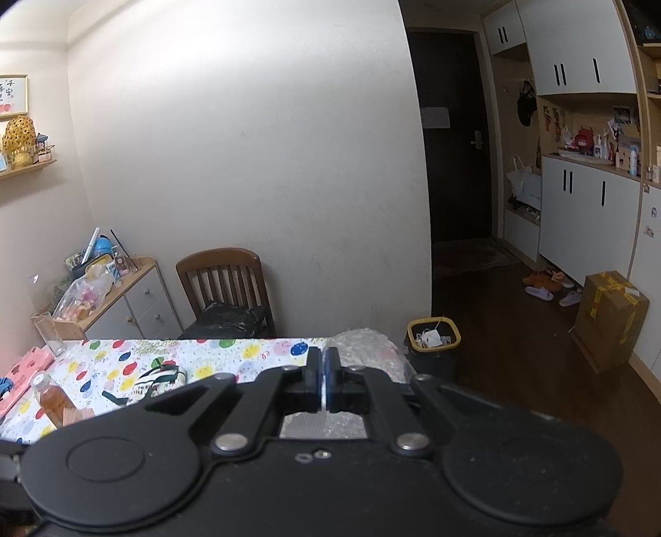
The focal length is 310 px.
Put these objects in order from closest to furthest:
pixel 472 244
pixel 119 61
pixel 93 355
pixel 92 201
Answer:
pixel 93 355
pixel 119 61
pixel 92 201
pixel 472 244

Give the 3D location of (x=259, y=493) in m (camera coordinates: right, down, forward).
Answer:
(-0.011, 0.035, 0.042)

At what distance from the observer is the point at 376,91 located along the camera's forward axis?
1001 millimetres

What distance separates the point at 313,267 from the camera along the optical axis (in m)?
1.33

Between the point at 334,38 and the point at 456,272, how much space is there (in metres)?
1.94

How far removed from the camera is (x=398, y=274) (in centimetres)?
133.5

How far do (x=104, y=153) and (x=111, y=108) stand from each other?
0.22m

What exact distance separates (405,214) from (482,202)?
1939 mm

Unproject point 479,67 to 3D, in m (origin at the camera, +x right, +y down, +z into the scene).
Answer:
(1.444, -1.991, 2.064)

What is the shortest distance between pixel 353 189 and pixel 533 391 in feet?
4.13

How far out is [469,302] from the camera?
6.372ft

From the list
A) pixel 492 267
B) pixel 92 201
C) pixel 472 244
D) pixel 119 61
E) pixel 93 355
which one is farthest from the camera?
pixel 472 244

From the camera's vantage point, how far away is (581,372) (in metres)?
1.14

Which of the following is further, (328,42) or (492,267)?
(492,267)

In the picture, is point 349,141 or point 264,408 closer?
point 264,408

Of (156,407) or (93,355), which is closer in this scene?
(156,407)

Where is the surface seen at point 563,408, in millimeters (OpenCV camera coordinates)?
(1104, 584, 1006)

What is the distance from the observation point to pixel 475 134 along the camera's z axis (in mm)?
2376

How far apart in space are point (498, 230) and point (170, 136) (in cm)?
282.8

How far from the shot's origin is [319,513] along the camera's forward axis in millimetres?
38

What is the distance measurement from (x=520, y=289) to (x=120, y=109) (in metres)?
2.70

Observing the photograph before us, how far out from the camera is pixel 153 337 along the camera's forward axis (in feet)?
4.04

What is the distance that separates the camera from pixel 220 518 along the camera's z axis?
3.5 centimetres
